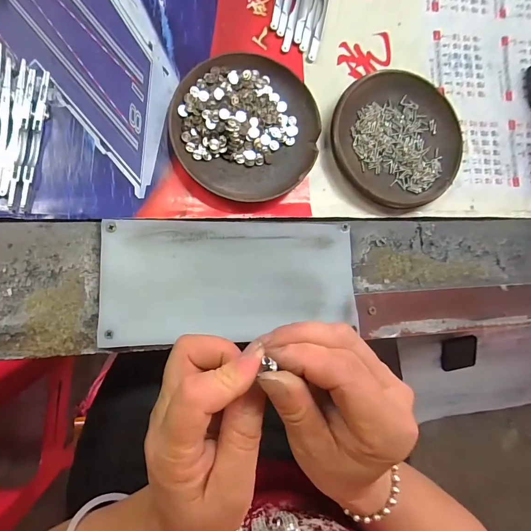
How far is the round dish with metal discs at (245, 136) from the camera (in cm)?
27.3
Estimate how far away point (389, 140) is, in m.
0.286
